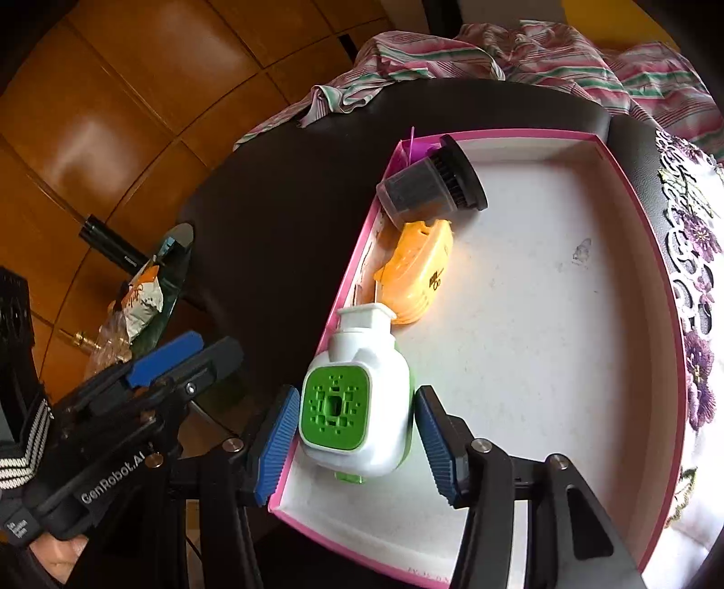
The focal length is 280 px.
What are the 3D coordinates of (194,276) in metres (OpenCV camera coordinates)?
(-0.238, -0.060, 0.360)

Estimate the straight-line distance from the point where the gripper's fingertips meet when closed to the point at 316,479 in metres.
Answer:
0.063

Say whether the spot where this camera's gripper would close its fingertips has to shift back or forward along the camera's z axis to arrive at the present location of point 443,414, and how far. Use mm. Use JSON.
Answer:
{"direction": "back", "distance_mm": 34}

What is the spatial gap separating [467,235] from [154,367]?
223mm

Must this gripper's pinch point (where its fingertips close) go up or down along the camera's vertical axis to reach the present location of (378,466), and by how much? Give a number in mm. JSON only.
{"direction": "down", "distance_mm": 24}

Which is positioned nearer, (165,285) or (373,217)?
(373,217)

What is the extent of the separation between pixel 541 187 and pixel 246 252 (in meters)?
0.311

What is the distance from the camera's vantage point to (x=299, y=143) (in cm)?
42.9

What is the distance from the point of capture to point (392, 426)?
0.102 m

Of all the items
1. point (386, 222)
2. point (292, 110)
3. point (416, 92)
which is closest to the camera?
point (386, 222)

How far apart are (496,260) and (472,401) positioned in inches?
3.45

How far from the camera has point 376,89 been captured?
409mm

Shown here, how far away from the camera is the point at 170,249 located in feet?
1.525

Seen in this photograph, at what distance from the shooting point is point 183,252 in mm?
435

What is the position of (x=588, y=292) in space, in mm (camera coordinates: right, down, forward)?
(134, -14, 118)

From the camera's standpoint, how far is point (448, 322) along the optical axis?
15.3 centimetres

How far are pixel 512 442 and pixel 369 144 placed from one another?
353 millimetres

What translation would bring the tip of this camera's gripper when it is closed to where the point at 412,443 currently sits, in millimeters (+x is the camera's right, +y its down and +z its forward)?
(28, 28, 1)

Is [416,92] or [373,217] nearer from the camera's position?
[373,217]

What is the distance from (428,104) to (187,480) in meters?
0.469

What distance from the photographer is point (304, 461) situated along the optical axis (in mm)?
138

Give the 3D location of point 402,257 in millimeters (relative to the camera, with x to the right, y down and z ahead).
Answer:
(27, -34, 156)

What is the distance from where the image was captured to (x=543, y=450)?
0.098 meters

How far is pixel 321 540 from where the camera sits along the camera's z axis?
9.8 cm

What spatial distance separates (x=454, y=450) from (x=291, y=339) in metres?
0.159

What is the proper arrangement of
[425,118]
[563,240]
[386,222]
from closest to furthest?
[563,240] < [386,222] < [425,118]

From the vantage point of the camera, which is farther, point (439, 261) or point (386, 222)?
point (386, 222)
